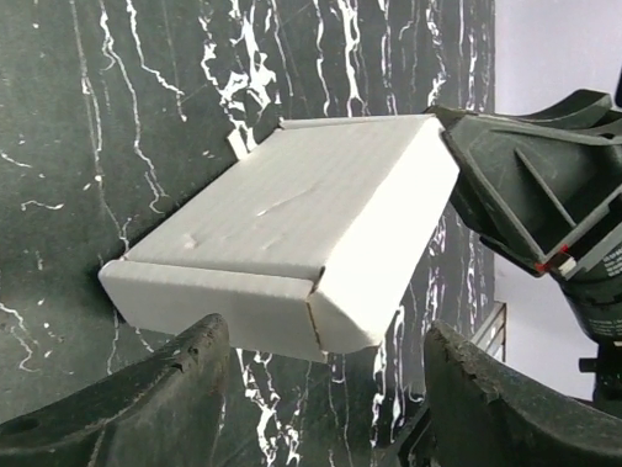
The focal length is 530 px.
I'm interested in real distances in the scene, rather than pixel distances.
How far are the spot at (586, 231) and the spot at (504, 90) from each other?

Approx. 19.3 inches

How far are the spot at (501, 14) and the spot at (564, 224) from each other?

Approx. 20.6 inches

How far are the spot at (533, 301) and the spot at (256, 412) from each other?

Approx. 23.1 inches

